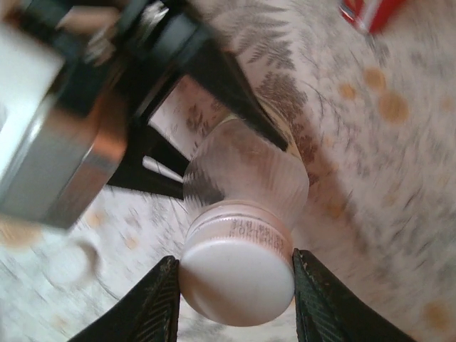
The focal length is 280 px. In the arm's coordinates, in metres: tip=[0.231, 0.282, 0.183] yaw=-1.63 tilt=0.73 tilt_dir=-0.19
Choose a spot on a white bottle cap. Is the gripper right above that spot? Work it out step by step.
White bottle cap: pixel (239, 278)
Going straight down, the gripper lands at: (234, 266)
Gap right in the picture ≈ 0.000 m
Gap up in the picture ≈ -0.003 m
Picture right, in the arm's axes = (cos(yaw), sin(yaw)) = (cos(-1.63), sin(-1.63)) = (-0.059, -0.998)
Picture up, in the arm's axes = (-sin(yaw), cos(yaw)) = (0.998, -0.059)
Move = gap right × picture right + gap up × picture up = 0.000 × (-0.059, -0.998) + (-0.003) × (0.998, -0.059) = (-0.003, 0.000) m
Target = tip + move = (0.231, 0.282) + (-0.003, 0.000) = (0.228, 0.282) m
Distance to move = √((-0.003)² + 0.000²) = 0.003 m
Lined up (within 0.02 m)? 0.003 < 0.02, so yes
